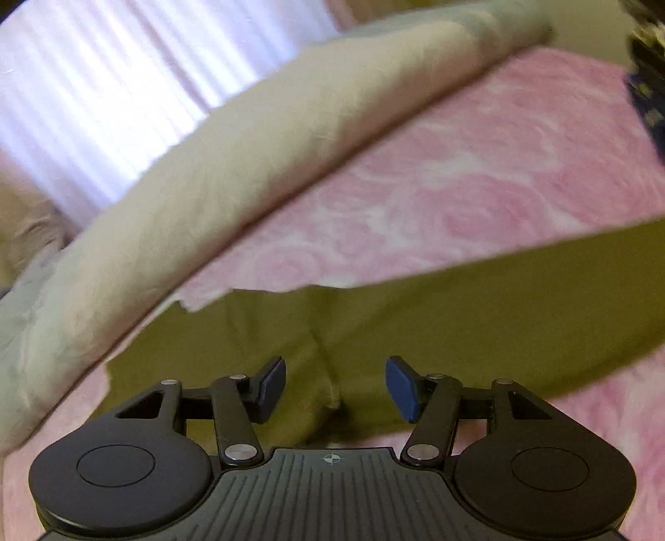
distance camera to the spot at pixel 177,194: 37.4 cm
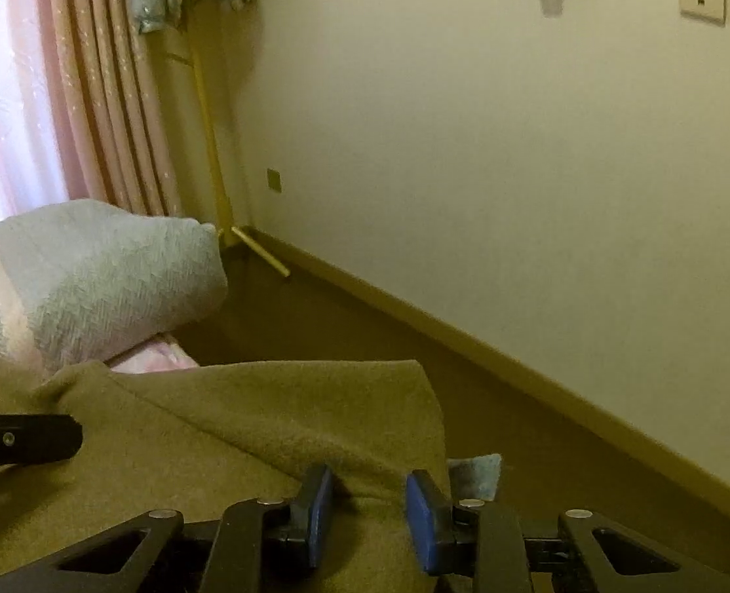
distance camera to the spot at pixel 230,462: 15.2 cm
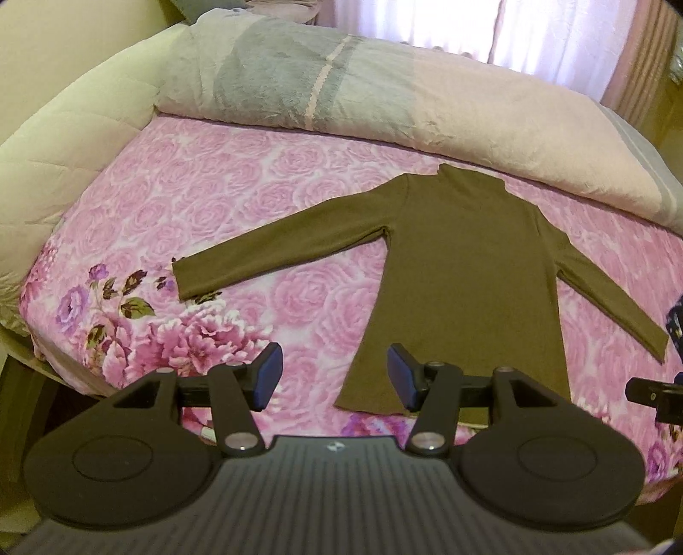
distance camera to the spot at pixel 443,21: 116.6 cm
